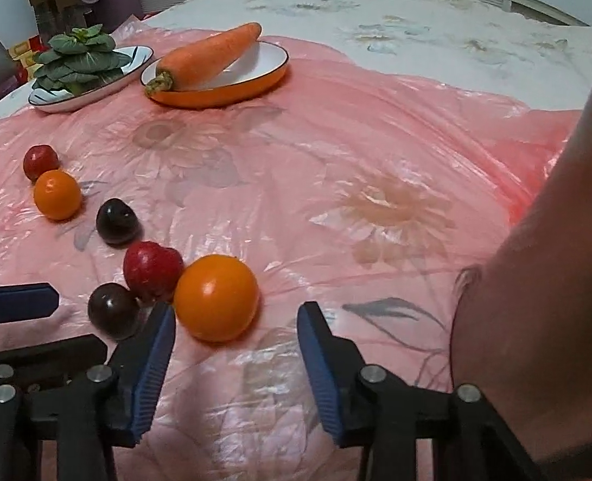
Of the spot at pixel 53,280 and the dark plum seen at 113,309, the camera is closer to the dark plum seen at 113,309.
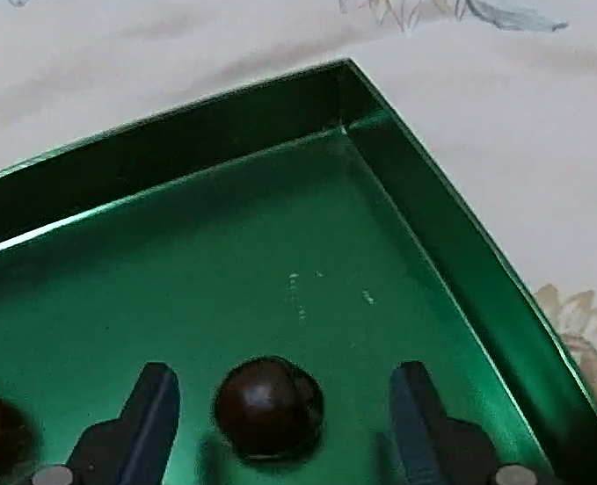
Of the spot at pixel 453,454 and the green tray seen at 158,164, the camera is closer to the spot at pixel 453,454.
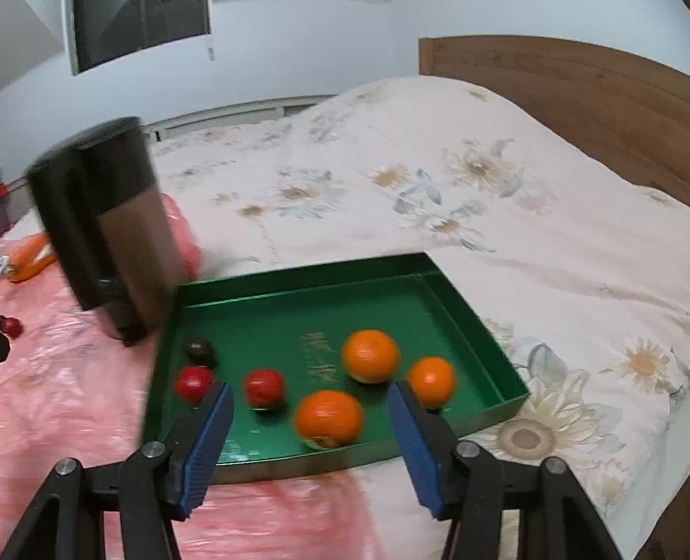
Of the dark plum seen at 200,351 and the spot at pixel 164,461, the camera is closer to the spot at pixel 164,461.
